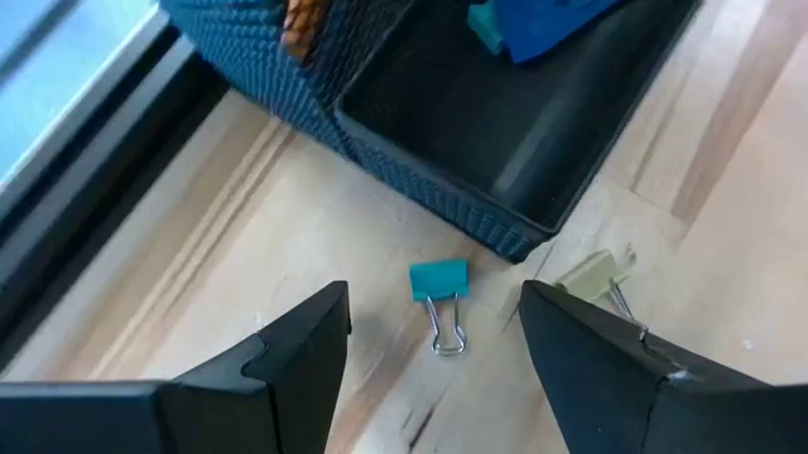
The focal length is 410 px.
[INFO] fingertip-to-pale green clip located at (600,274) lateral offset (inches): right by 1.7
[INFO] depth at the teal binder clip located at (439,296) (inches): 4.4
